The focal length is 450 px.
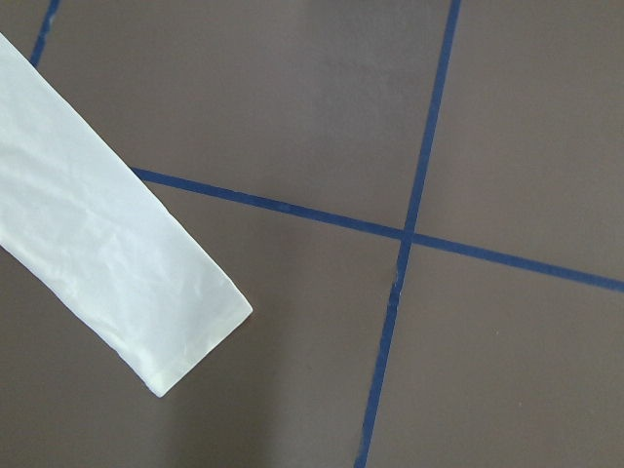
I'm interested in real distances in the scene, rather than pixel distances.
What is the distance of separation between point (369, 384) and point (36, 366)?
30.1 centimetres

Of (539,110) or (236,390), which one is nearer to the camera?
(236,390)

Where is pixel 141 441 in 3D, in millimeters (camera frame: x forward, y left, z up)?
(399, 152, -185)

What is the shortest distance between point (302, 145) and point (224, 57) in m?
0.121

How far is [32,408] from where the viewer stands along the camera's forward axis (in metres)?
0.401

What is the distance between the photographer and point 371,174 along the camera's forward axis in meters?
0.434

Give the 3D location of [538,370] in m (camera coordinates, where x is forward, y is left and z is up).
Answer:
(0.410, -0.205, -0.126)

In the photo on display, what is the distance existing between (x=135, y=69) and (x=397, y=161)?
0.275 metres

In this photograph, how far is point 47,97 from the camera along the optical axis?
44.3cm

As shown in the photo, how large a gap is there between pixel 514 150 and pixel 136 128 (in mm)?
368

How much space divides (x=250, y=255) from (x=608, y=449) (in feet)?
1.207

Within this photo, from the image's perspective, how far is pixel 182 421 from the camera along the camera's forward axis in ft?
1.316

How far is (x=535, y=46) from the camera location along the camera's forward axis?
17.86 inches

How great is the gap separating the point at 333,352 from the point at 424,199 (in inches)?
6.59

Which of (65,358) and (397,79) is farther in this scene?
(397,79)

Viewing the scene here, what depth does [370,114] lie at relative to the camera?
1.452 ft

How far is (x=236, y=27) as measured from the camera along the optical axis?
455 mm

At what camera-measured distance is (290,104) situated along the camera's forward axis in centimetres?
44.4

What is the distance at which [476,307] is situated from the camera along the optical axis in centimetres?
41.7

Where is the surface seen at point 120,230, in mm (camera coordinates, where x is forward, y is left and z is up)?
(424, 181, 2)
